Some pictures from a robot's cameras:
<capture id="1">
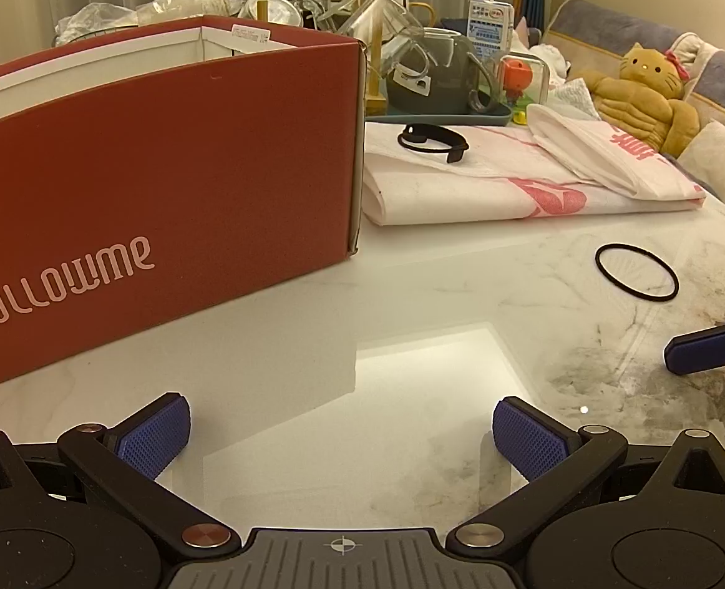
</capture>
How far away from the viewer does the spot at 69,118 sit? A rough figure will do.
121mm
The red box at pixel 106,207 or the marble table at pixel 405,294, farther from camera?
the marble table
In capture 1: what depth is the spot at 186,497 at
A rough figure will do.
130mm
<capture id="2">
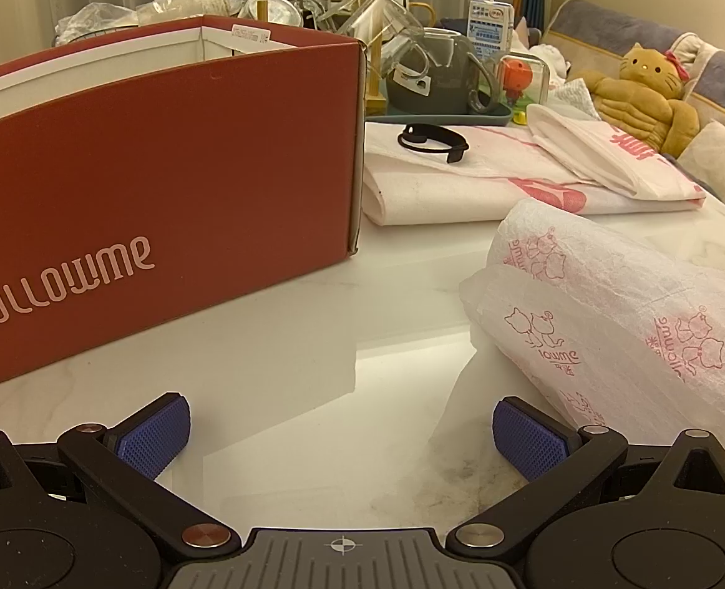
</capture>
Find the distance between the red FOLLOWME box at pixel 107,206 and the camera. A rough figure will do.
146mm
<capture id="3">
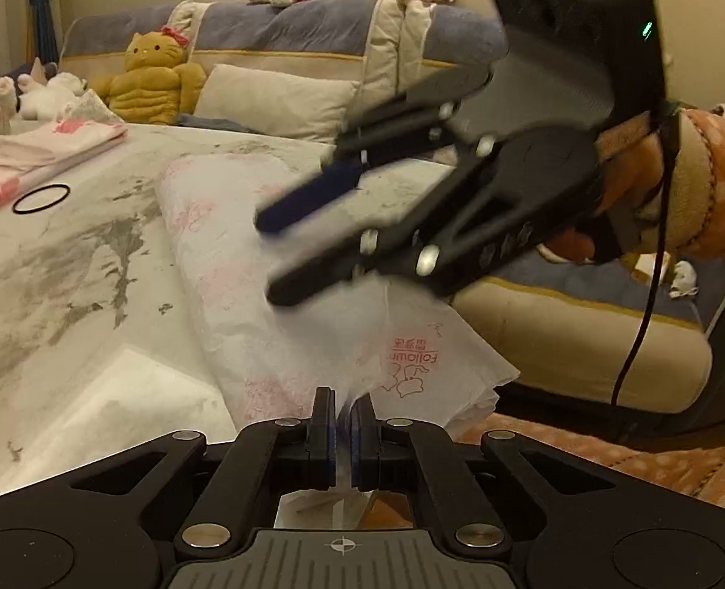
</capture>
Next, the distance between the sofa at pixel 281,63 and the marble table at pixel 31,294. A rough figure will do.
1352mm
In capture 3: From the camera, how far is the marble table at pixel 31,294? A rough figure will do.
225mm
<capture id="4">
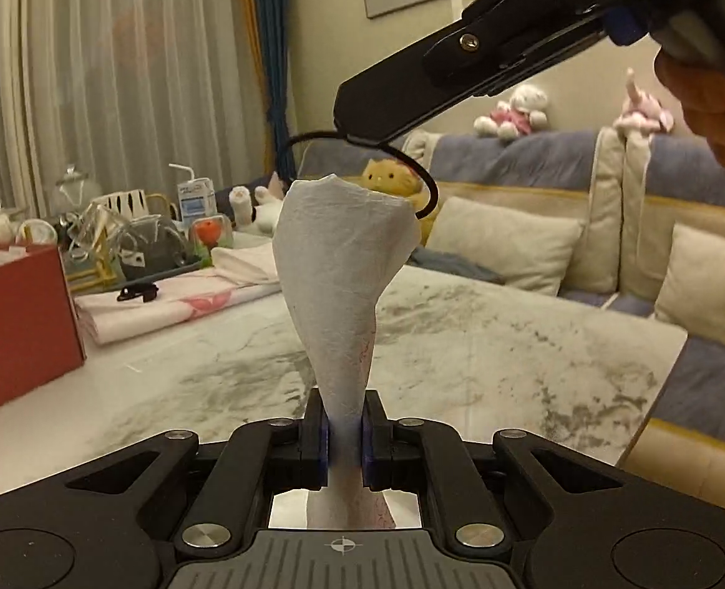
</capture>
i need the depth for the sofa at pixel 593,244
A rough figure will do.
1262mm
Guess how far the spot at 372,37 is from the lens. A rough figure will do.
2019mm
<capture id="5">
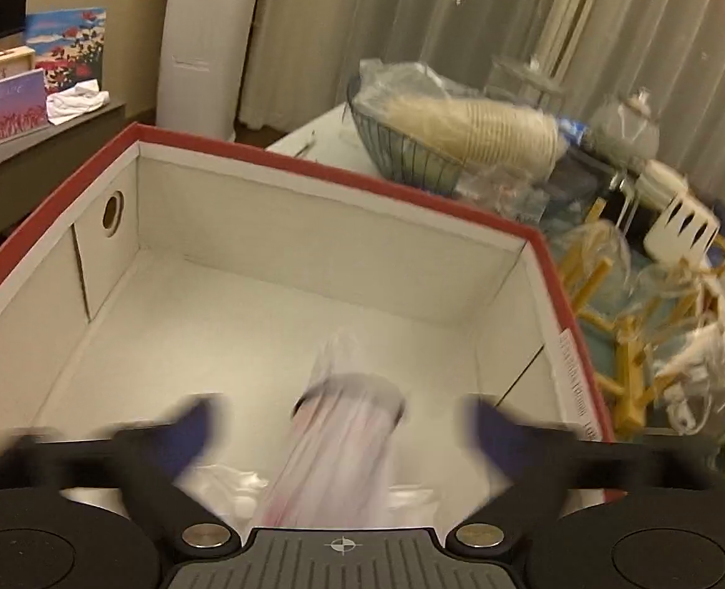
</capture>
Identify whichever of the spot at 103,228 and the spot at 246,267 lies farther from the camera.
the spot at 246,267
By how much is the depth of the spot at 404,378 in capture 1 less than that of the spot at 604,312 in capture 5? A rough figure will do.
197mm
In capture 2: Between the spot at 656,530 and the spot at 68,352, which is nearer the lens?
the spot at 656,530
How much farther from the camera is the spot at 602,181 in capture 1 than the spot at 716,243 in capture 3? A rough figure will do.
68mm
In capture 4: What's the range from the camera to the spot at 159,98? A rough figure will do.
2046mm
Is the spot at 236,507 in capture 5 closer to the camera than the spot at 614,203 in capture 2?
yes
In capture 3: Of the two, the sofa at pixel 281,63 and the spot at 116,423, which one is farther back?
the sofa at pixel 281,63
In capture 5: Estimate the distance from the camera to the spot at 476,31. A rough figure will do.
1682mm
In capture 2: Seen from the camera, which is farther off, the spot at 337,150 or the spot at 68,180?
the spot at 337,150
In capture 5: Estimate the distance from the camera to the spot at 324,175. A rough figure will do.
270mm
